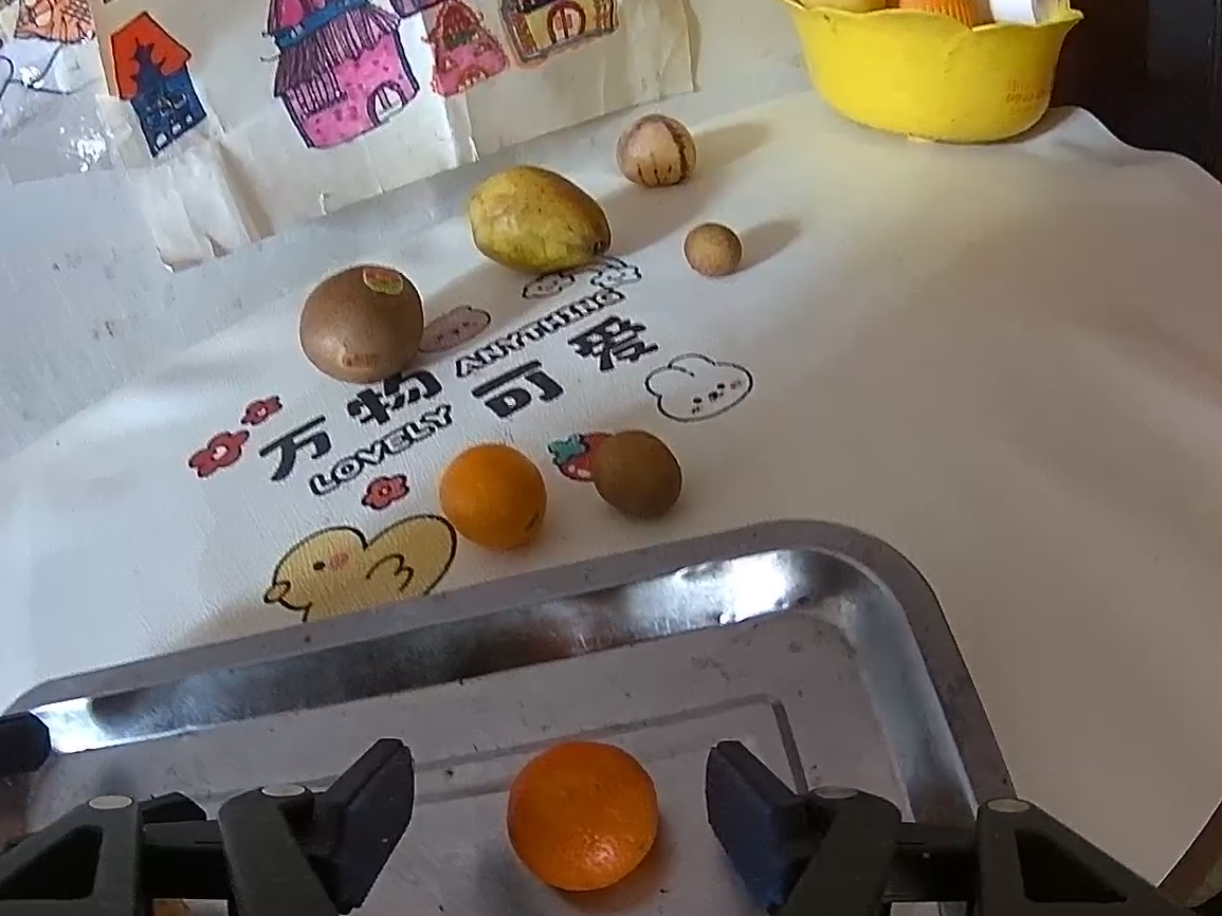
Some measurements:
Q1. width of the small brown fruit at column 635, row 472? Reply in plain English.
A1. The real-world width of the small brown fruit at column 635, row 472 is close to 0.031 m.

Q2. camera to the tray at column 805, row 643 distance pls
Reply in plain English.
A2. From the viewpoint of this photo, the tray at column 805, row 643 is 0.202 m away.

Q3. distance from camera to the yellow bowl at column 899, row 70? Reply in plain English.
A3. The range from the camera to the yellow bowl at column 899, row 70 is 0.367 m.

